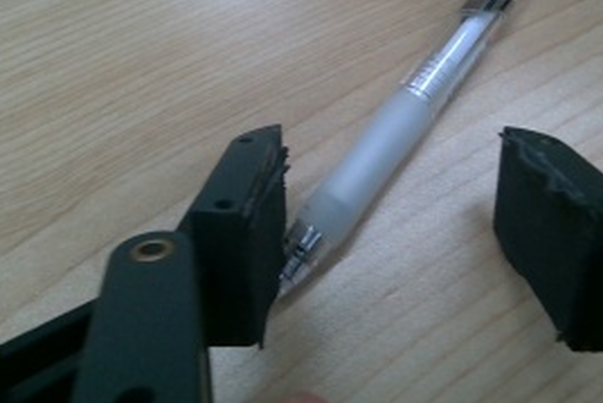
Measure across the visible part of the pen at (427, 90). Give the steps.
True size ≈ 1.0 cm
Opposite edges: (409, 77), (443, 102)
Size in pixels = √((443 − 409)² + (102 − 77)²) = 42 px
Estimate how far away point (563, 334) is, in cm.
7.3
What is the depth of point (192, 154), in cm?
11.8
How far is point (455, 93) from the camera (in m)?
0.12
